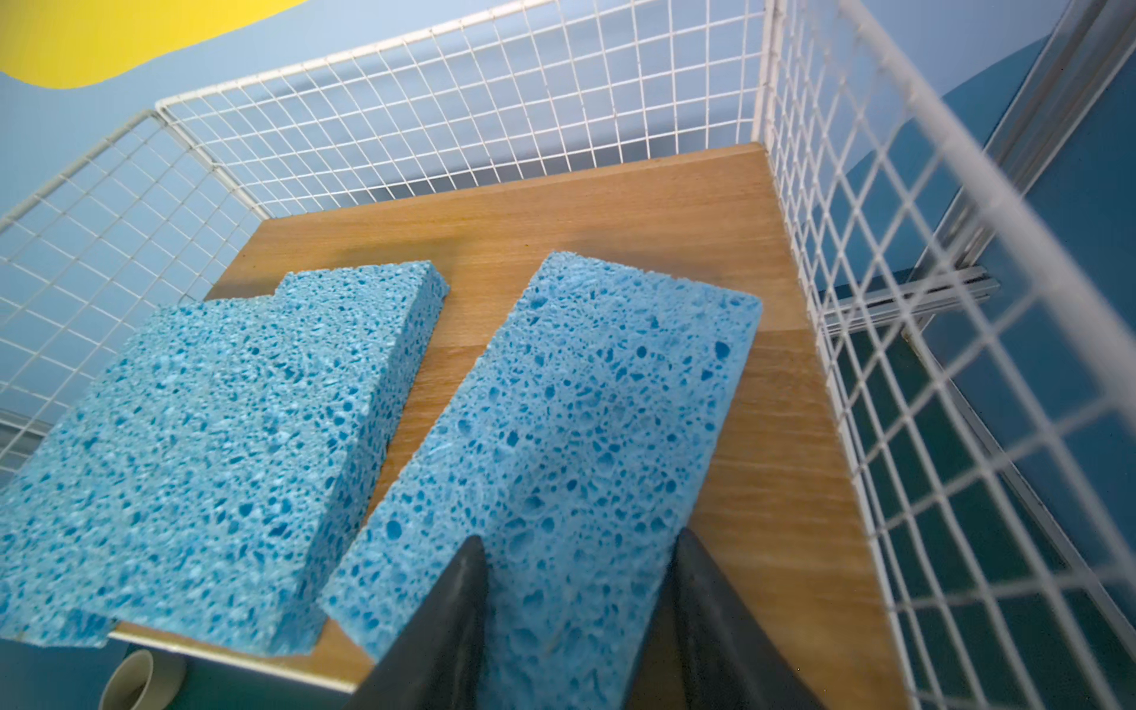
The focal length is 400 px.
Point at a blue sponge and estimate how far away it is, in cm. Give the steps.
Location: (562, 460)
Edge pixels: (429, 432), (683, 525)
Apparent size = √((683 − 429)² + (525 − 432)²) = 270 px
Actual size ≈ 7.1 cm
Distance = focal length × actual size / apparent size = 400 × 7.1 / 270 = 10.5 cm
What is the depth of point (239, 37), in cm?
26.2
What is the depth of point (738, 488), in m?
0.109
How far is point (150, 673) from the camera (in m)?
0.493
